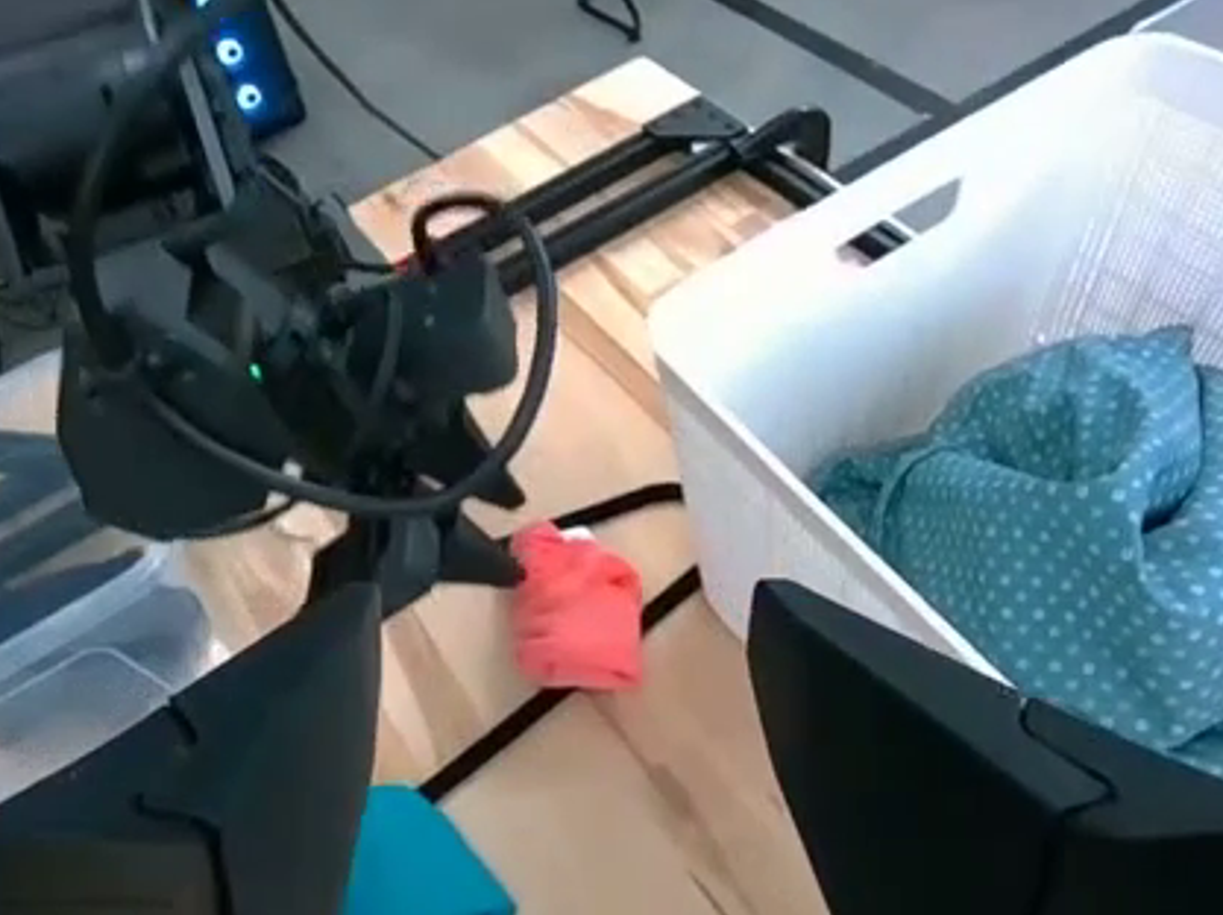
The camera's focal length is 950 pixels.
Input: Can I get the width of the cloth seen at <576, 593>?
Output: approximately 2.7 inches
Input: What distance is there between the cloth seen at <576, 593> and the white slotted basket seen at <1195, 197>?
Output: approximately 14.1 inches
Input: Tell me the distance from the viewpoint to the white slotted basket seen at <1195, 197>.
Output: approximately 17.7 inches
